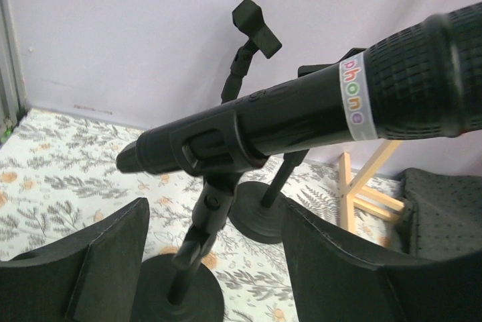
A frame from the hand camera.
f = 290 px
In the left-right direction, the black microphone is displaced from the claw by 6.9 cm to the right.
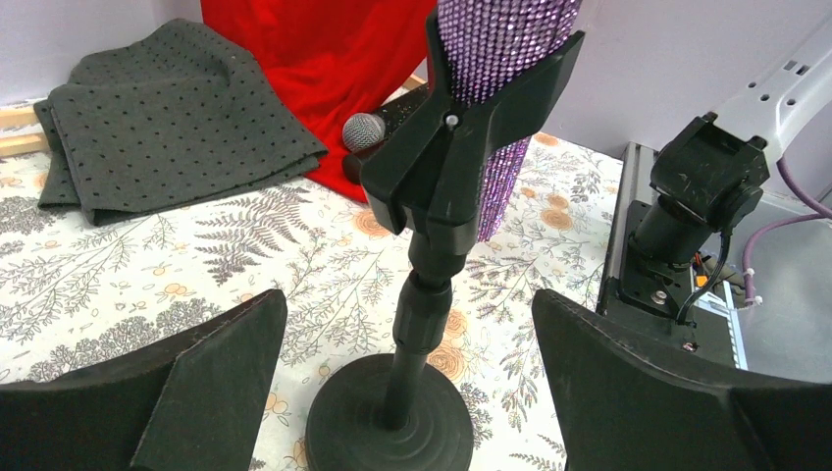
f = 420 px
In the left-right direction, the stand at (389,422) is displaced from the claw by 1.6 cm to the left.
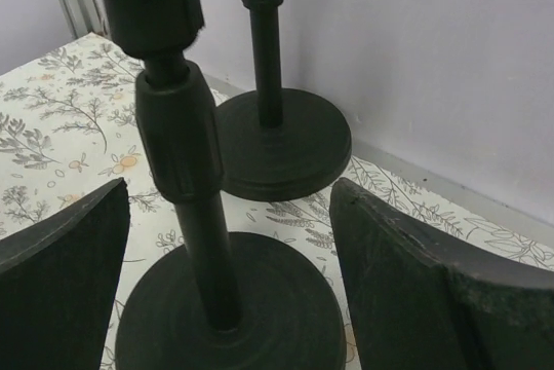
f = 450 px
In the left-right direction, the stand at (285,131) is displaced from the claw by 3.9 cm to the right.
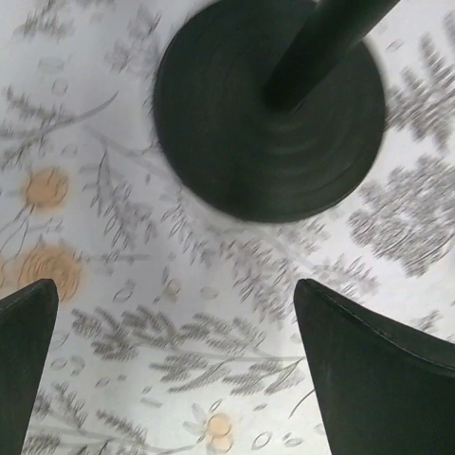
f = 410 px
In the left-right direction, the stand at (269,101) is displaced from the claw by 3.9 cm to the right.
